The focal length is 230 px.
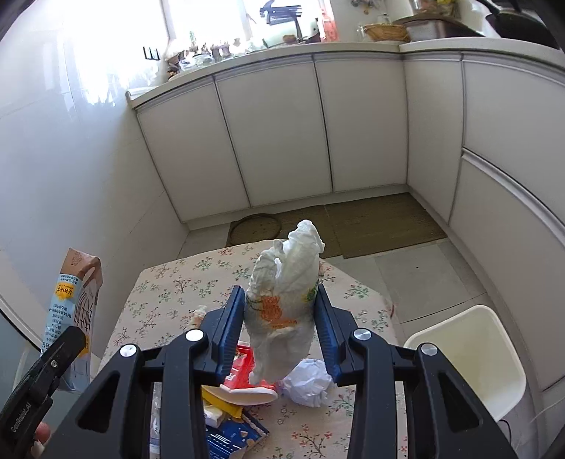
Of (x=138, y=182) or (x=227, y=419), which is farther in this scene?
(x=138, y=182)

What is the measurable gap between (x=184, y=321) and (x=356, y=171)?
93.6cm

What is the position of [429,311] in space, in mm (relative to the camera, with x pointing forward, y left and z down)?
(575, -466, 255)

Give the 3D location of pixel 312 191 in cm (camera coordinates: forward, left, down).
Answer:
(107.5, -14.5, -18.1)

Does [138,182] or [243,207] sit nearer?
[138,182]

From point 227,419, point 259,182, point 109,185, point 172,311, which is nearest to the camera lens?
point 227,419

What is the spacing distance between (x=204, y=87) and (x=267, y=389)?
990 mm

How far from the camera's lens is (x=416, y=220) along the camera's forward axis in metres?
0.92

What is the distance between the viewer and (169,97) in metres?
0.77

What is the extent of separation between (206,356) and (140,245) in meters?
0.90

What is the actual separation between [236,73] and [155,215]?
0.71 m

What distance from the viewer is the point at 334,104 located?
82.7 cm

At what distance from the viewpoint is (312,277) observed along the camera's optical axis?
10.5cm

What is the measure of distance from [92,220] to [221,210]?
65.4 cm

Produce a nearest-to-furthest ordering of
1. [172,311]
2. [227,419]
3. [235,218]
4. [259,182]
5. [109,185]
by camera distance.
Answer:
[227,419]
[172,311]
[109,185]
[259,182]
[235,218]

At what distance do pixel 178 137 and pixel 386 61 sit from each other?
3.178ft

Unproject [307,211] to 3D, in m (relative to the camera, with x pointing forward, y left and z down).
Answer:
(1.130, -0.127, -0.088)

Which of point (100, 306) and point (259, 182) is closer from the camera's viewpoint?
point (100, 306)

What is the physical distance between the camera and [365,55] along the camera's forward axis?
68.9 cm

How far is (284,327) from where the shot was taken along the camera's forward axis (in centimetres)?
10.1

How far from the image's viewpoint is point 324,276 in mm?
463

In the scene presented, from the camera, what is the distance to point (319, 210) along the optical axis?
1129 mm

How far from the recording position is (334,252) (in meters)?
0.88
